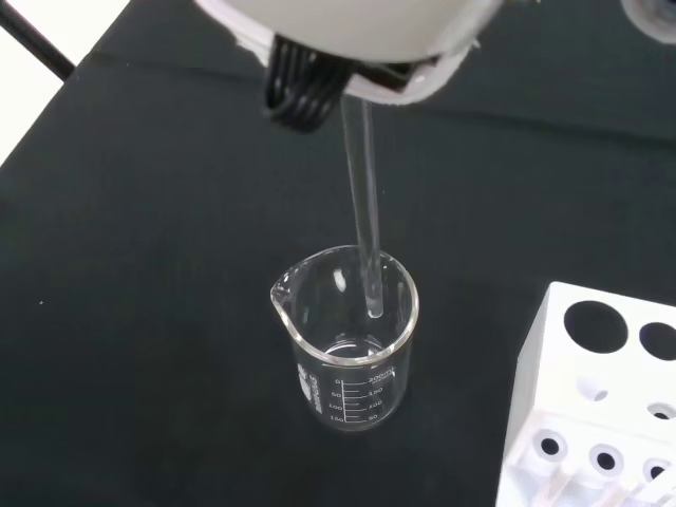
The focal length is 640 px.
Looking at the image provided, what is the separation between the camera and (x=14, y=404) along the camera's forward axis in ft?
1.31

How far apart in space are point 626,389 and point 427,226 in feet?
0.66

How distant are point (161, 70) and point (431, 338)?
351 mm

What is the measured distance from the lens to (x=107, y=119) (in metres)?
0.55

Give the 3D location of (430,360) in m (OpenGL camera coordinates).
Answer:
(0.056, -0.067, -0.408)

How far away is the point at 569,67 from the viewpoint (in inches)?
22.30

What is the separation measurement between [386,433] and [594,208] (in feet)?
0.76

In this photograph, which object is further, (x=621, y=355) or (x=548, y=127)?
(x=548, y=127)

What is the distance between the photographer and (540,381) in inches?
11.99

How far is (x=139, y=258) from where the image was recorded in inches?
18.11

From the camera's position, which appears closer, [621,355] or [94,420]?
[621,355]

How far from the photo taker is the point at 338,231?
46.9 cm

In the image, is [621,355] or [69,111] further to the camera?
[69,111]

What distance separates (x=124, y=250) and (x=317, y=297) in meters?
0.18

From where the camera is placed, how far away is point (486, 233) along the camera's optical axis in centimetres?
46.4

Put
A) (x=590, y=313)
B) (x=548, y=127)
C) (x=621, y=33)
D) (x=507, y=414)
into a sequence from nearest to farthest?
(x=590, y=313), (x=507, y=414), (x=548, y=127), (x=621, y=33)

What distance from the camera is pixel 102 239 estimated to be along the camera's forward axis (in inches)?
18.55

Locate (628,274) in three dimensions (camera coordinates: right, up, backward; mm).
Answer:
(195, -13, -441)

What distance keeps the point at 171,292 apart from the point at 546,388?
25.7 cm

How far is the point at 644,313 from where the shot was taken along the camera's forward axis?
0.32 m

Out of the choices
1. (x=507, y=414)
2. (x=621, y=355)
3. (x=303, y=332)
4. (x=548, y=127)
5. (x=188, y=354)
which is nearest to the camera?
(x=621, y=355)

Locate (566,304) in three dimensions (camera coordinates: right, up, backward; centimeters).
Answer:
(11.4, -2.5, -32.8)

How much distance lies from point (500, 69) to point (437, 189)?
15.2 centimetres
